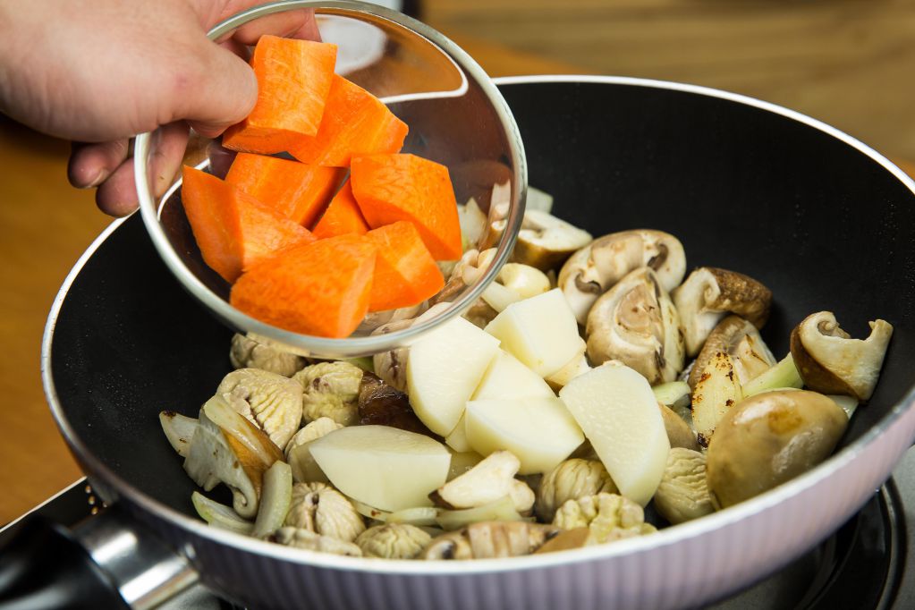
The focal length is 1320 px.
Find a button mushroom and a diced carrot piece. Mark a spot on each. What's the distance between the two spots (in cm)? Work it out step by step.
Button mushroom: pixel (770, 443), depth ≈ 34.2 cm
Diced carrot piece: pixel (310, 286), depth ≈ 34.8 cm
Gap in the image plane ≈ 12.7 cm
Depth gap = 34.8 - 34.2 = 0.6 cm
Total distance = sqrt(gap in the image plane^2 + depth gap^2) = sqrt(12.7^2 + 0.6^2) = 12.7 cm
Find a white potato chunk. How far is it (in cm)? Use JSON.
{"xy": [383, 465], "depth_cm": 35.8}
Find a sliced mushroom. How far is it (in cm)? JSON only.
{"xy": [491, 539], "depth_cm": 32.1}
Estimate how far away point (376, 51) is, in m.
0.429
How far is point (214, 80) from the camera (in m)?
0.350
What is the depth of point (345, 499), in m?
0.360
